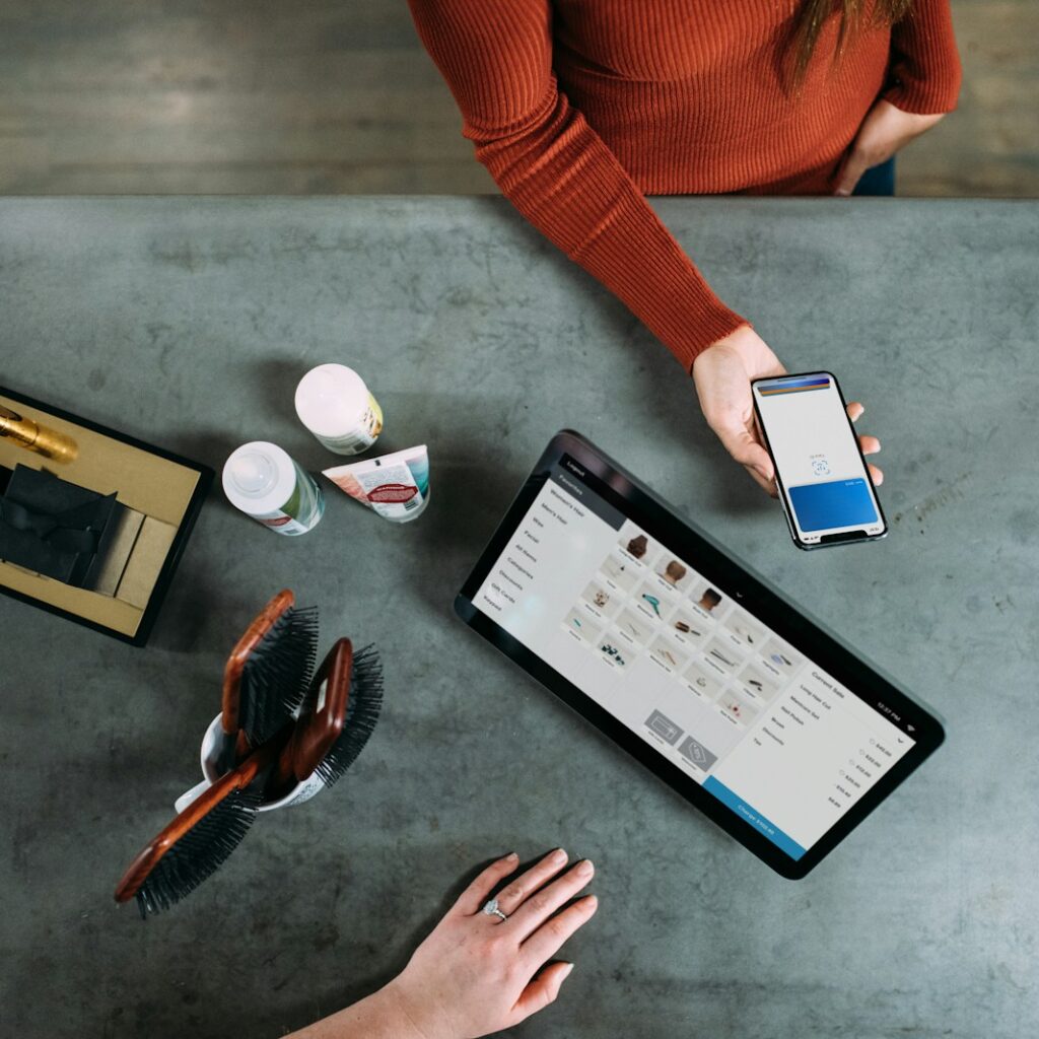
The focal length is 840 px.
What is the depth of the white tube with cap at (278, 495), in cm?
72.5
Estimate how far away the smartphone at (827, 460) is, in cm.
75.1
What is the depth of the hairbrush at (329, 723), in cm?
67.8
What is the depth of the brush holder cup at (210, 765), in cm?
72.6
